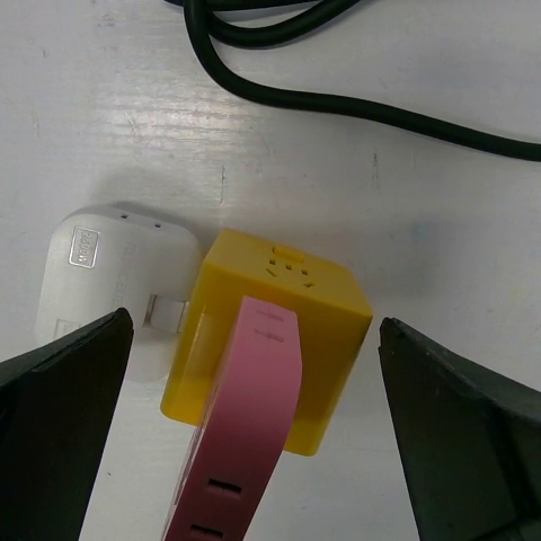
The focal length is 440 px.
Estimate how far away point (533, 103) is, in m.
0.18
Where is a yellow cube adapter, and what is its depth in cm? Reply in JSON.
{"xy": [242, 265], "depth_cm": 14.8}
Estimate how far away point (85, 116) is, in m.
0.18
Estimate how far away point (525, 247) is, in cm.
19.5
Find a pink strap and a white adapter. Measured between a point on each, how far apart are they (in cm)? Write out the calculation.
Pink strap: pixel (240, 438), depth ≈ 8.9 cm
White adapter: pixel (114, 258), depth ≈ 16.2 cm
Difference in the image plane ≈ 6.5 cm
Depth difference = 16.2 − 8.9 = 7.3 cm
Total distance = √(difference in the image plane² + depth difference²) = √(6.5² + 7.3²) = 9.8 cm
